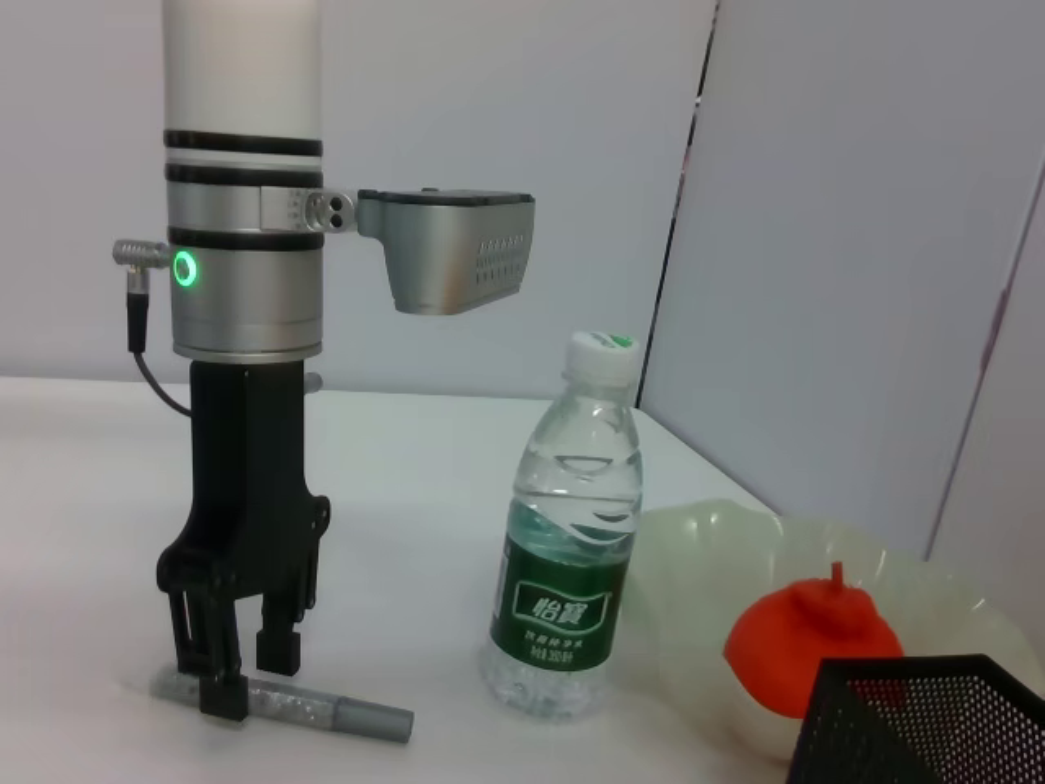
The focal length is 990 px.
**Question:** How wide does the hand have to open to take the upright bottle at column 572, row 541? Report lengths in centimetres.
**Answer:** Around 5.8 centimetres, I'd say.

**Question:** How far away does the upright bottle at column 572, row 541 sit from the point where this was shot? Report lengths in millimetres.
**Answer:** The depth is 435 millimetres.

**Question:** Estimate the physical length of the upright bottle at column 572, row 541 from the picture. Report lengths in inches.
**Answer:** Best guess, 7.0 inches.

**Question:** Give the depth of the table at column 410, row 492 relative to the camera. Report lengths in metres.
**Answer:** It's about 0.687 metres away.

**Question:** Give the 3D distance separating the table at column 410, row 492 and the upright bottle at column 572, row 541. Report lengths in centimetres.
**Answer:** ~27.2 centimetres

